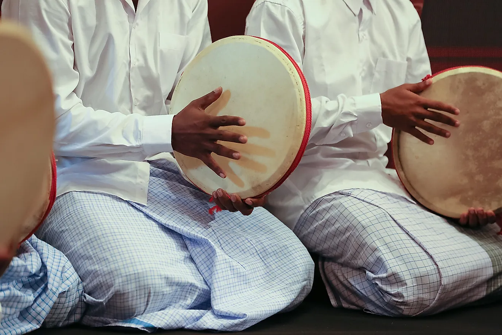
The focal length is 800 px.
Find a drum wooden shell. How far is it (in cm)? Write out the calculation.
Position in the image: (255, 102)
Endpoints: (242, 36), (257, 196)
Size in pixels = √((257 − 242)² + (196 − 36)²) = 161 px
Actual size ≈ 30.1 cm
Distance from the camera = focal length × actual size ÷ size in pixels = 800 × 30.1 ÷ 161 = 149.6 cm
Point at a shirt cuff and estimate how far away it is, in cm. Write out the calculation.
Position in the image: (158, 134)
Endpoints: (154, 154), (160, 115)
Size in pixels = √((160 − 154)² + (154 − 115)²) = 39 px
Actual size ≈ 7.5 cm
Distance from the camera = focal length × actual size ÷ size in pixels = 800 × 7.5 ÷ 39 = 153.8 cm
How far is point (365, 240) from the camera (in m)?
1.61
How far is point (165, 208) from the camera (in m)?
1.62
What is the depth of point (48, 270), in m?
1.40
